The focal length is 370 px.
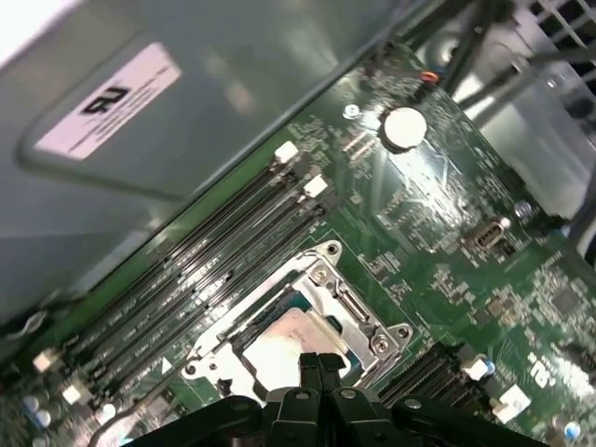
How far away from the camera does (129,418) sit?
0.186 meters

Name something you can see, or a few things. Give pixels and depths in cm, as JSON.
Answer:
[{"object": "thin silver-grey metal cpu cover", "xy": [346, 307], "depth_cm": 18.2}, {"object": "small square cpu", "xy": [268, 350], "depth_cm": 17.9}]

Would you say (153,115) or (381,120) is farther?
(381,120)

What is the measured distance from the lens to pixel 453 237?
18.8 cm

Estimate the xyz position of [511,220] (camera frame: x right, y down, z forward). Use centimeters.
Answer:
(11.1, -0.4, 18.8)

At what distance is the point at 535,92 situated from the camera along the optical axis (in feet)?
0.658

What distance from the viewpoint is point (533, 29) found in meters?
0.195

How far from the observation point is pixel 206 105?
0.353 ft

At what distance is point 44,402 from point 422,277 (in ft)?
0.653

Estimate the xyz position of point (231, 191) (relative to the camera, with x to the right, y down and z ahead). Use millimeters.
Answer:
(-32, -18, 184)

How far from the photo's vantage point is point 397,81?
0.186m

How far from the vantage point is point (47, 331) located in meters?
0.185

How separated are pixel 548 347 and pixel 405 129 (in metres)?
0.135

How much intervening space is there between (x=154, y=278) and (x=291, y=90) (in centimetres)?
11.2

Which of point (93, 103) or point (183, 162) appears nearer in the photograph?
point (93, 103)

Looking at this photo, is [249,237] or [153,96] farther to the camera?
[249,237]

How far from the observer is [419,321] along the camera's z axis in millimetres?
188

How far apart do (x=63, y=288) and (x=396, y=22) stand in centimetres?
20.4
